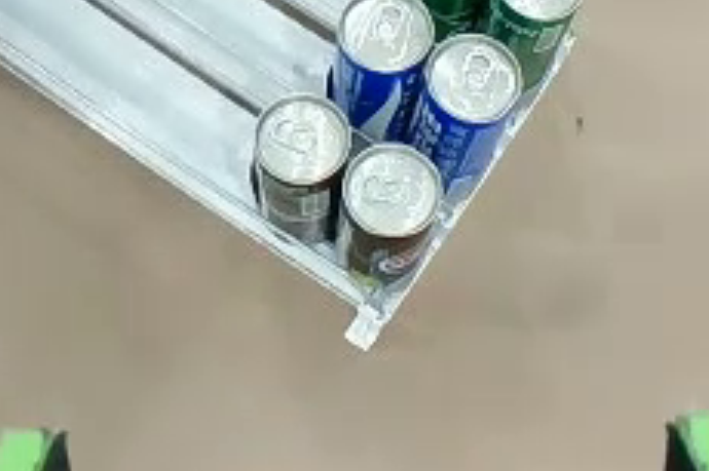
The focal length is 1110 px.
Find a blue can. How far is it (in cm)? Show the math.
Pixel: (473, 81)
Edges: (423, 99), (505, 127)
Size in pixels = sqrt((505 - 423)**2 + (127 - 99)**2) = 87 px
Physical size ~ 4.7 cm
Depth = focal length * physical size / size in pixels = 1110 * 4.7 / 87 = 60.0 cm
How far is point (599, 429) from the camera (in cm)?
65.3
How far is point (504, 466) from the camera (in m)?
0.640
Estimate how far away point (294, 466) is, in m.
0.631
